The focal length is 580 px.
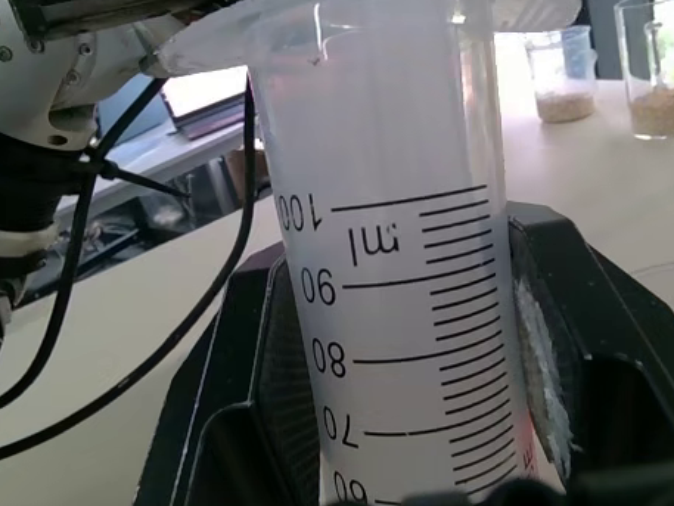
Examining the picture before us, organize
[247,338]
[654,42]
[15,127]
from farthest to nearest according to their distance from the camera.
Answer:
[654,42], [15,127], [247,338]

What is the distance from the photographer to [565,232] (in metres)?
0.077

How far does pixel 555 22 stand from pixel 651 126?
1.572 ft

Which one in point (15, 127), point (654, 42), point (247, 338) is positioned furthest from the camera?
point (654, 42)

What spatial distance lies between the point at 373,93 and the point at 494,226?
0.024 m

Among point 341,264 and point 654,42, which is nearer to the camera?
point 341,264

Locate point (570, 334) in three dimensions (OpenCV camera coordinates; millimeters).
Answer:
(25, 9, 62)

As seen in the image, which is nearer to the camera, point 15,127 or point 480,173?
point 480,173

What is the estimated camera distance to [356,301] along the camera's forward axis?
7.5cm

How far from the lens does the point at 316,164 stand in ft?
0.243

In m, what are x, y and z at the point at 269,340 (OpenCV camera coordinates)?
(-0.008, 0.010, 0.072)

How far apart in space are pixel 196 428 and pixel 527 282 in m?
0.044

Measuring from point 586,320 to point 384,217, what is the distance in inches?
1.02

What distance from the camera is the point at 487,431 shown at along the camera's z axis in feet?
0.268

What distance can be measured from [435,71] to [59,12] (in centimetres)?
7.8

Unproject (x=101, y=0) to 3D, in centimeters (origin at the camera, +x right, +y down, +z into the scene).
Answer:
(-4.5, -4.9, 10.9)

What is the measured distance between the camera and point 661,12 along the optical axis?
46.5 centimetres

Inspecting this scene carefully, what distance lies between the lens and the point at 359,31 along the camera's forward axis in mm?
70

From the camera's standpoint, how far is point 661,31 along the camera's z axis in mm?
470

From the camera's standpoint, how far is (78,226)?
249mm

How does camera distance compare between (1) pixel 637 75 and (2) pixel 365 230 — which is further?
(1) pixel 637 75

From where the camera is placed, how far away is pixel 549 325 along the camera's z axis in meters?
0.068
